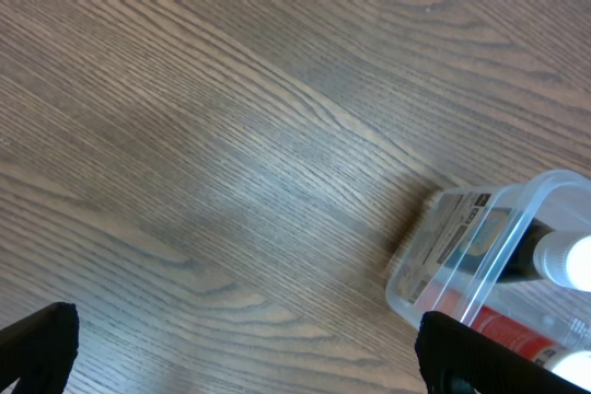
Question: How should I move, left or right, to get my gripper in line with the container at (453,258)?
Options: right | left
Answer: right

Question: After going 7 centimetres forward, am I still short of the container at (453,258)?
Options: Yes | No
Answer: Yes

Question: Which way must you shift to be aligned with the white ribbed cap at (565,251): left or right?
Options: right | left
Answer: right

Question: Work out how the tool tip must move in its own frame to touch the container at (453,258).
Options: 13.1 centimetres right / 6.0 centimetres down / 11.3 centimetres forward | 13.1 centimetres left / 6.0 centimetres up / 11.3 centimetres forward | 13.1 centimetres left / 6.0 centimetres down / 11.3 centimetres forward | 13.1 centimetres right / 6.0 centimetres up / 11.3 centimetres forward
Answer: 13.1 centimetres right / 6.0 centimetres down / 11.3 centimetres forward

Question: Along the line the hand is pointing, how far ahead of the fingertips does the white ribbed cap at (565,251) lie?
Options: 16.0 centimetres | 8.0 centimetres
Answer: 8.0 centimetres

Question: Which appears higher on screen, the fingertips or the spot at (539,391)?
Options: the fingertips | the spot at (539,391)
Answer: the fingertips

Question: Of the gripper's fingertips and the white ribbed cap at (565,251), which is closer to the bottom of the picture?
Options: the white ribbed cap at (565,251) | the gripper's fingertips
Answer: the gripper's fingertips

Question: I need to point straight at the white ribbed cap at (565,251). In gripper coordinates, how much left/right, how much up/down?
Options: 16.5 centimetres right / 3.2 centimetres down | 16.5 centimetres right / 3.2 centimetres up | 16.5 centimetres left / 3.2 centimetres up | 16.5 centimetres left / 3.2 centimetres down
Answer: 16.5 centimetres right / 3.2 centimetres down

